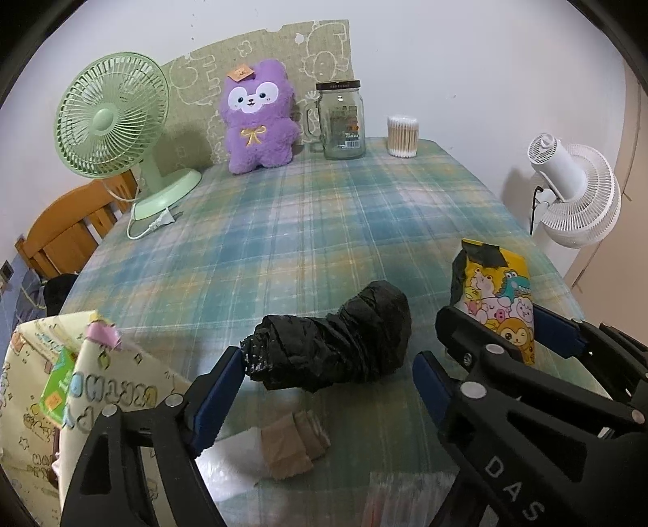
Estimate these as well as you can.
What is the distance between the camera and point (398, 258)? Use centimeters.
About 21.9 centimeters.
What is the distance between the camera and point (519, 223)? Use centimeters.
About 24.1 centimeters.
What is the distance between the camera and point (329, 350)? Use centimeters.
About 12.4 centimeters.
